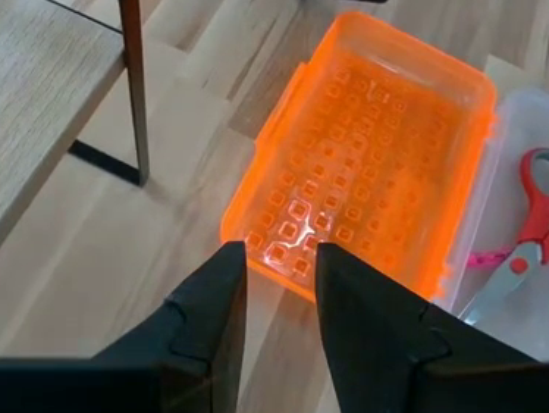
If the orange lid were pushed to the right in the image, would it end up nearer the photo's centre? -> no
Would the orange lid sit on the left once the photo is rotated through 180 degrees? -> yes
